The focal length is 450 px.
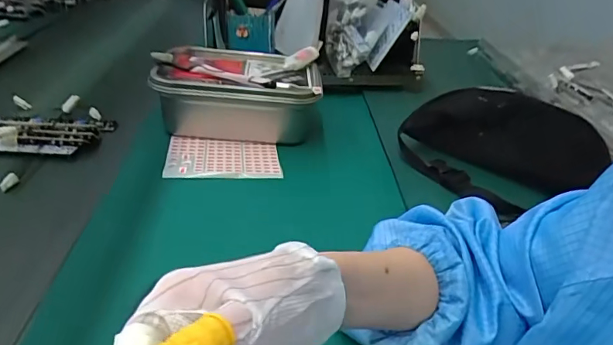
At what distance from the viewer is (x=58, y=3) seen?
113.2 cm

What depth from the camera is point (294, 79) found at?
681 mm

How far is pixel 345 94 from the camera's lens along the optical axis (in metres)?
0.865

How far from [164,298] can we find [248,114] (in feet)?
1.447

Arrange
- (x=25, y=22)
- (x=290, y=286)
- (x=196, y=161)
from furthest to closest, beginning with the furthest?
(x=25, y=22) > (x=196, y=161) > (x=290, y=286)

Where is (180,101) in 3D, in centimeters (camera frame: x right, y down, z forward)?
(-17.1, -9.6, 61.7)

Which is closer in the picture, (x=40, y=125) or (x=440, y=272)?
(x=440, y=272)

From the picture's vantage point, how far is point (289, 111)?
2.087ft

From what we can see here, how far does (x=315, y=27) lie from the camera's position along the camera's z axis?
93.3 centimetres

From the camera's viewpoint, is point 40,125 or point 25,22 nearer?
point 40,125

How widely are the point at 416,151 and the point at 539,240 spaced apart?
330mm

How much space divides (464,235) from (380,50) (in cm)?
55.6

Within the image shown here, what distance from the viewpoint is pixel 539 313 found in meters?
0.328

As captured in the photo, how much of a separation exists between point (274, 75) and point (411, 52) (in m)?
0.298

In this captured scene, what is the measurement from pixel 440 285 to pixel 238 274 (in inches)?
7.41

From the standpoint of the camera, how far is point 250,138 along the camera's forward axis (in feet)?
2.193

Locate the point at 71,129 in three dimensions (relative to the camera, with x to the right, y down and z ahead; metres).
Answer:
(-0.330, -0.060, 0.637)

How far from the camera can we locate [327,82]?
2.728ft

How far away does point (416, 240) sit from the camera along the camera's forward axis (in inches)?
14.62

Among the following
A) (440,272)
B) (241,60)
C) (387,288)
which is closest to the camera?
(387,288)

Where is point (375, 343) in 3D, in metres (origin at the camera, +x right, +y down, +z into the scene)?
(0.053, 0.131, 0.350)

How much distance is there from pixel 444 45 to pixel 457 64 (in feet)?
0.199

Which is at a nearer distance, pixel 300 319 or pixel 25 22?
pixel 300 319
